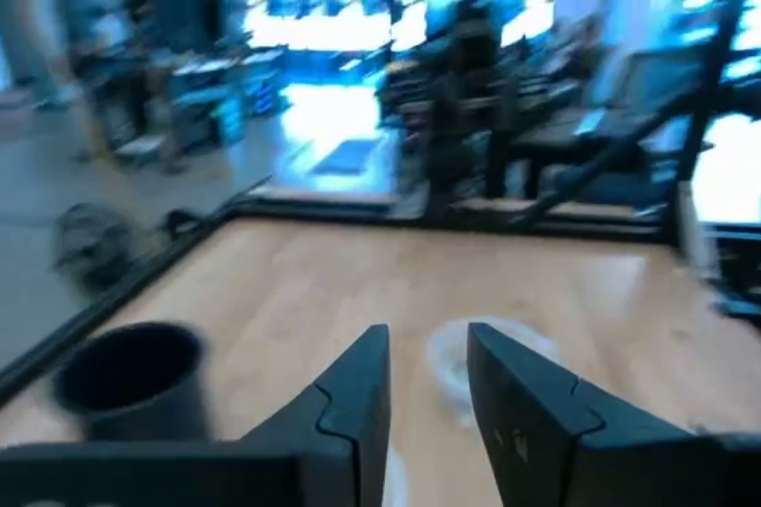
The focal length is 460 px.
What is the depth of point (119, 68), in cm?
409.6
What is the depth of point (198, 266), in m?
0.65
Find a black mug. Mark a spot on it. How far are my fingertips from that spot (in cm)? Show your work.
Where the fingertips would meet: pixel (425, 338), depth ≈ 11.0 cm
Black mug: pixel (127, 385), depth ≈ 35.8 cm
Ahead = object depth - fingertip depth = 35.8 - 11.0 = 24.8 cm
Right of the fingertips ≈ -21.2 cm
Down from the fingertips ≈ 8.1 cm
Distance = √(ahead² + right² + down²) = √(24.8² + (-21.2)² + 8.1²) = 33.6 cm
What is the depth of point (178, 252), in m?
0.66
